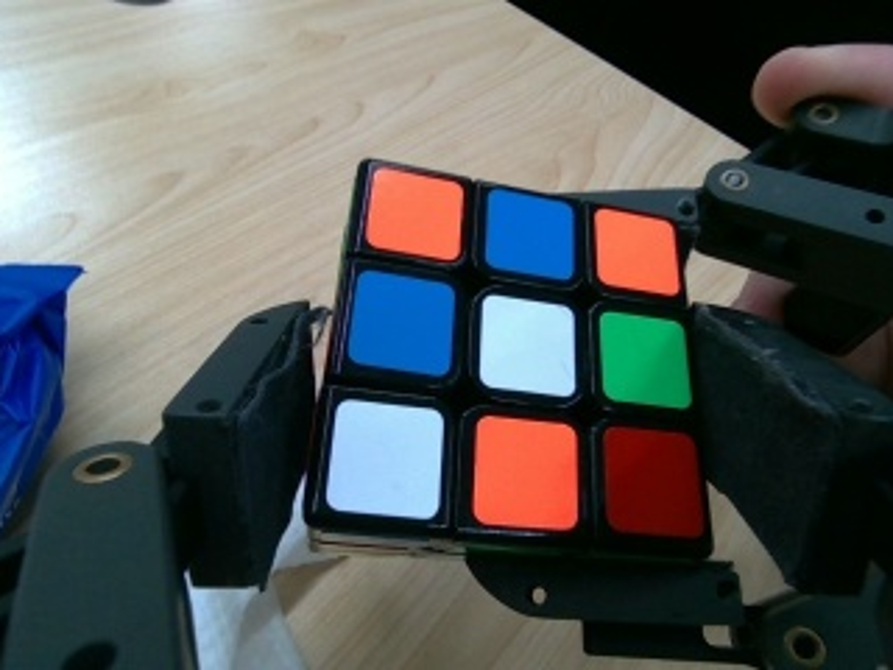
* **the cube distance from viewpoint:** 0.085m
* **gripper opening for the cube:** 0.053m
